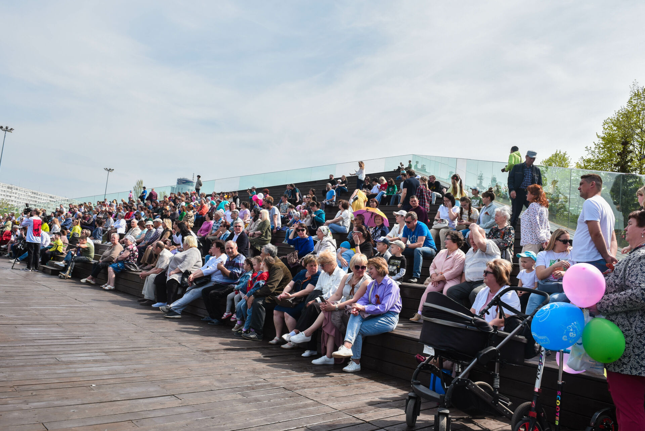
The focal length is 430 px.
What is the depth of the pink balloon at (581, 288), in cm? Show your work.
Edges: (583, 262), (583, 307)
Real size ≈ 31.6 cm
Size in pixels = 307 - 262 = 45 px
Distance from the camera = focal length · real size / size in pixels = 430 · 31.6 / 45 = 302.0 cm
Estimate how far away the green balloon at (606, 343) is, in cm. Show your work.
Edges: (603, 318), (603, 363)
Real size ≈ 29.7 cm
Size in pixels = 363 - 318 = 45 px
Distance from the camera = focal length · real size / size in pixels = 430 · 29.7 / 45 = 283.8 cm
